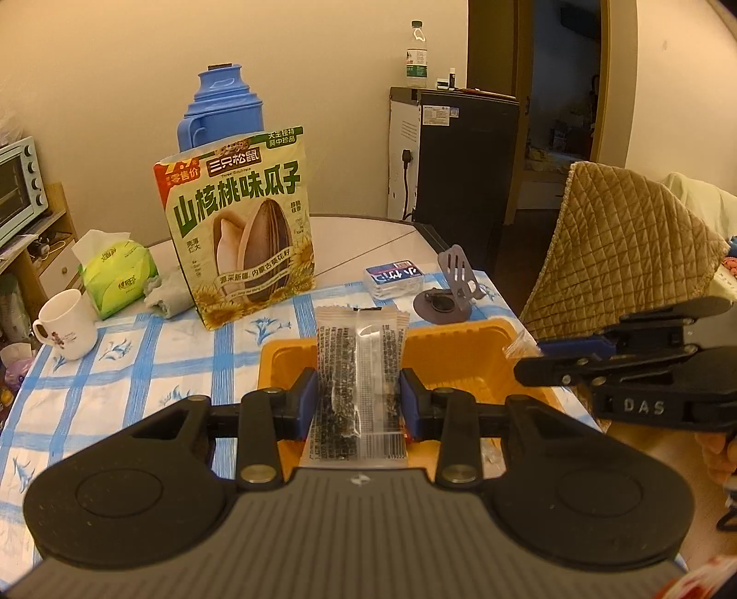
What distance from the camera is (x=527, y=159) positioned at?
2675 mm

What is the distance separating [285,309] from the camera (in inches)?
19.63

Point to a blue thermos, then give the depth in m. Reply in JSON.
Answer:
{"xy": [221, 106], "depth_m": 0.412}

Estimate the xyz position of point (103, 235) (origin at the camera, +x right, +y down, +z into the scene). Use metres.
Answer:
(-0.435, -0.094, 0.459)

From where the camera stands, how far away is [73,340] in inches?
14.48

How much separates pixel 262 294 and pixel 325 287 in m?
0.106

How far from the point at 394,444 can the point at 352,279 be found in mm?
442

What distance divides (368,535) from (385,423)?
3.64 inches

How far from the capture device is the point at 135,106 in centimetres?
81.4

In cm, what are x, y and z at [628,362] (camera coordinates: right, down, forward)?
(12.9, 3.4, 12.4)

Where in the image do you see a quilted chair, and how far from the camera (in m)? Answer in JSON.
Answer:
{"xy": [621, 243], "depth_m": 0.580}

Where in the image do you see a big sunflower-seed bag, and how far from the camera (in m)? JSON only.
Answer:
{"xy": [240, 230], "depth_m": 0.415}

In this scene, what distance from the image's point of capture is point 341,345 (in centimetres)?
15.1

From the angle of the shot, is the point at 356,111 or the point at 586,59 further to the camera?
the point at 586,59

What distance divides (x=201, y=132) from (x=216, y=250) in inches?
6.97

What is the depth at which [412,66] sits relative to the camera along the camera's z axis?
2.857 ft

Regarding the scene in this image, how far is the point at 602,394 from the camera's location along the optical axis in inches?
4.84

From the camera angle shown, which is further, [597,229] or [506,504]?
[597,229]

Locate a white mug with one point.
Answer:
[64, 322]

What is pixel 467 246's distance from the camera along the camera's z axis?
3.215ft

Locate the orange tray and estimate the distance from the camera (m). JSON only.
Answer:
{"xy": [465, 336], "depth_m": 0.362}

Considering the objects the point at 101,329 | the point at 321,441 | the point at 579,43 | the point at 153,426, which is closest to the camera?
the point at 153,426
